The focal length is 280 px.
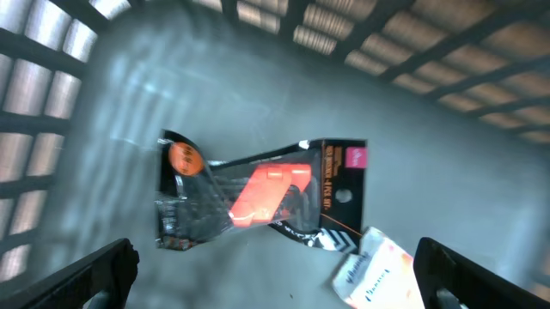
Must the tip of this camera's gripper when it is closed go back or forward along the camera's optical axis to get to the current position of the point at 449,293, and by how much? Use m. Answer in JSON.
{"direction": "back", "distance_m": 0.019}

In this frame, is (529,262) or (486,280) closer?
(486,280)

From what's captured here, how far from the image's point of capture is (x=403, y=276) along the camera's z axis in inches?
7.38

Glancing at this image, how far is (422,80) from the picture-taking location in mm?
173

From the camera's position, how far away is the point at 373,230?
211 millimetres

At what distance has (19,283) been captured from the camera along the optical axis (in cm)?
17.7

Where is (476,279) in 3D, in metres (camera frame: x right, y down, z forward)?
(0.048, 0.030, 0.066)

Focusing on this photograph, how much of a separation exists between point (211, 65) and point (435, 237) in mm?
218

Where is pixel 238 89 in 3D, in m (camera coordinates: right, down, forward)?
(-0.026, -0.045, 0.192)

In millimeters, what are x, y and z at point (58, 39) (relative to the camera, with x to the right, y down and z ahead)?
(-118, -63, 150)

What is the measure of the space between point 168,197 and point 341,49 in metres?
0.14

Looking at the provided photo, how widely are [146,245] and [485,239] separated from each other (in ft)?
0.88

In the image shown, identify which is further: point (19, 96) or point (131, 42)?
point (131, 42)

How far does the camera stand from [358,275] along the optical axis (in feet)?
0.63

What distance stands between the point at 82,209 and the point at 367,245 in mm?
201

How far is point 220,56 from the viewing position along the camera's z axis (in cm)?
18.8

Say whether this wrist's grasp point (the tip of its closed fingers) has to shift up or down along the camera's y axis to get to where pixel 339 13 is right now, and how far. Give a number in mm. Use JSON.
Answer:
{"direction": "up", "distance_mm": 103}

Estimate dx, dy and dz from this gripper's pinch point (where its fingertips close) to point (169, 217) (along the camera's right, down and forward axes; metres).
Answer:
(-0.061, 0.003, 0.067)

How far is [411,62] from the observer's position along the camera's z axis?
156 millimetres

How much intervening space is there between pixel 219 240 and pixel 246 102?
0.329ft

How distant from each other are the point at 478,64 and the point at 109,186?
23.0cm

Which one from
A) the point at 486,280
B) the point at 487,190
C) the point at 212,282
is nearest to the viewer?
the point at 486,280

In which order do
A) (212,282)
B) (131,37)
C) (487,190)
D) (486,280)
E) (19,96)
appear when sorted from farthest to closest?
(487,190)
(212,282)
(131,37)
(19,96)
(486,280)

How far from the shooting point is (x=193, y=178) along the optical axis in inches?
6.27

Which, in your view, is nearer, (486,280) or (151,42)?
(486,280)

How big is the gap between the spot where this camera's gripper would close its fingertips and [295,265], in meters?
0.13

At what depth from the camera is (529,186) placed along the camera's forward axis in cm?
22.3
